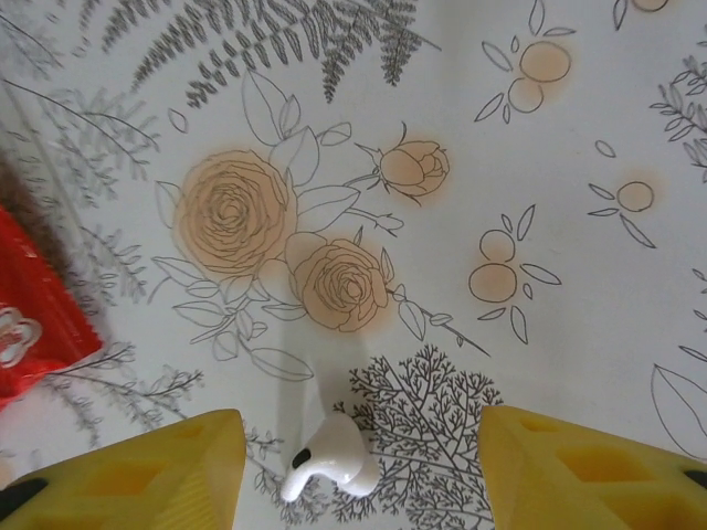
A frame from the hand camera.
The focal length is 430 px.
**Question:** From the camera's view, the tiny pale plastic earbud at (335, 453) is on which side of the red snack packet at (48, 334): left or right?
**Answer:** right

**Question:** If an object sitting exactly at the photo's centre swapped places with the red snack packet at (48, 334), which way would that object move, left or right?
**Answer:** left

